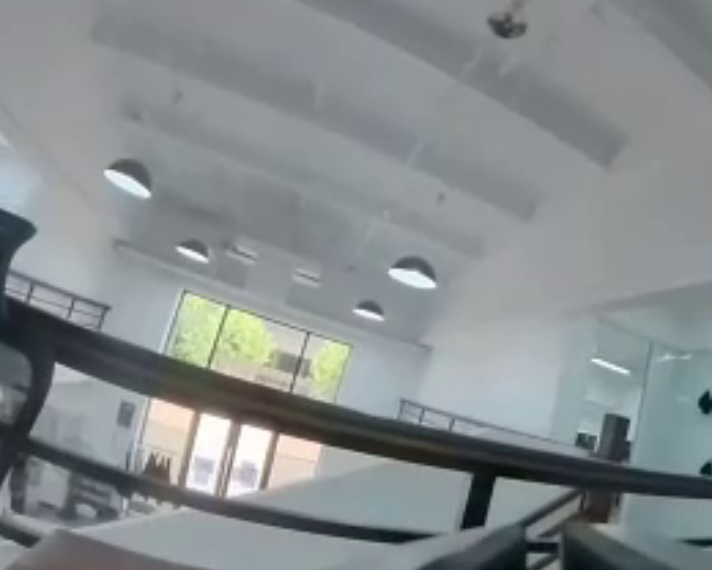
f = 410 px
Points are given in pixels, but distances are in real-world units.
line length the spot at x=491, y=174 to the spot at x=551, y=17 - 232 centimeters
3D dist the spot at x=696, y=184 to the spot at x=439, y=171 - 292 centimeters
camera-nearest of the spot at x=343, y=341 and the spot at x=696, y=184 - the spot at x=696, y=184
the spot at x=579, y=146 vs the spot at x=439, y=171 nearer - the spot at x=579, y=146
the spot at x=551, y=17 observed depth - 251 centimeters
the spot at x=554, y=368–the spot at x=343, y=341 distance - 407 centimeters
